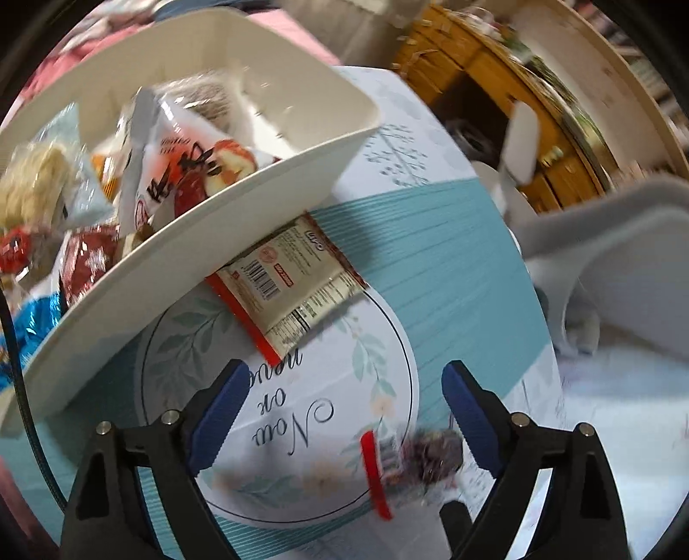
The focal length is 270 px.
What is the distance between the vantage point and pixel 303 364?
0.536 feet

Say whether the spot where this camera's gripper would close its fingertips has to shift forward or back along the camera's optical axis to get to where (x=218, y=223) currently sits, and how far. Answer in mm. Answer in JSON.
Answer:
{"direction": "back", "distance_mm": 30}

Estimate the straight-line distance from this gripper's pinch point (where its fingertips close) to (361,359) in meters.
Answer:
0.050

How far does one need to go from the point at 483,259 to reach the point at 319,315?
184mm

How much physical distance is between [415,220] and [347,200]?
6.4cm

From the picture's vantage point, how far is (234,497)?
0.413 ft

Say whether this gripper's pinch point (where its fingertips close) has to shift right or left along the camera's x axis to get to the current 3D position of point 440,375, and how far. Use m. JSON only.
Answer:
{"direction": "right", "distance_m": 0.078}

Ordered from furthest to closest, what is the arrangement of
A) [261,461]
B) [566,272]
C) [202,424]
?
[566,272], [261,461], [202,424]

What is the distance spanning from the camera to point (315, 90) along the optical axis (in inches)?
6.04

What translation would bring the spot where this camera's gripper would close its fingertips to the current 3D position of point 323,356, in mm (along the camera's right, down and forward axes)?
(-13, 7, 38)

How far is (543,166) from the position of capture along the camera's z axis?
2.093 ft

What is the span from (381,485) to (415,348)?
0.365 ft

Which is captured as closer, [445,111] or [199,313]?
[199,313]

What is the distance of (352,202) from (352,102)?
0.081m

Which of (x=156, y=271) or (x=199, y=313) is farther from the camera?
(x=199, y=313)

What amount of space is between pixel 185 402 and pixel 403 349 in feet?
0.507

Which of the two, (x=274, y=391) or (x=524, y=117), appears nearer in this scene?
(x=274, y=391)

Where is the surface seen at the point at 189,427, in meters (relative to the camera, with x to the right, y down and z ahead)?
(-0.046, 0.041, 0.062)

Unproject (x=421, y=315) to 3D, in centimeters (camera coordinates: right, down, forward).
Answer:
(6.1, 1.8, 20.2)

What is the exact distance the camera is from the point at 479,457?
0.068 meters

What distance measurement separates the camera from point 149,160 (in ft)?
0.362

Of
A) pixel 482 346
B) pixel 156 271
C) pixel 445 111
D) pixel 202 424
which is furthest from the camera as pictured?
pixel 445 111

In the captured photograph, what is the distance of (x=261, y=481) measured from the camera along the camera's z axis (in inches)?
5.35

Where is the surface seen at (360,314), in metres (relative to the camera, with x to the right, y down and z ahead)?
(0.012, 0.015, 0.184)

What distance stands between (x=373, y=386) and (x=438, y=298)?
0.296 ft

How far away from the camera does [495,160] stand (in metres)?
1.107

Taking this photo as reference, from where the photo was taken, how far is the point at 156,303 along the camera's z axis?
0.119 m
